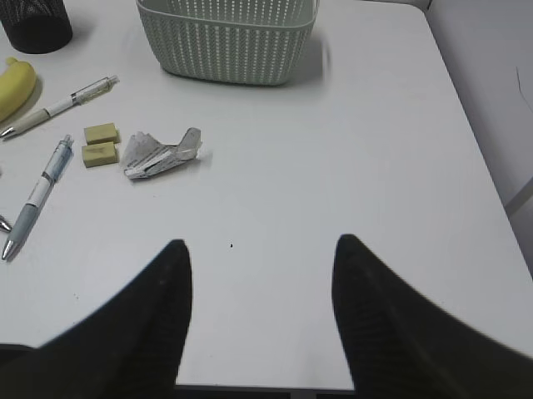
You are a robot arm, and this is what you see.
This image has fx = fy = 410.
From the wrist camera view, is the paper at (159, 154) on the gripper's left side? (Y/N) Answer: Y
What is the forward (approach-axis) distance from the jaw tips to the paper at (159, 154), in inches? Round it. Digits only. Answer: 11
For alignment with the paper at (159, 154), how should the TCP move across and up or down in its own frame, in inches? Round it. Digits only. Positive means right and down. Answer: -4, 3
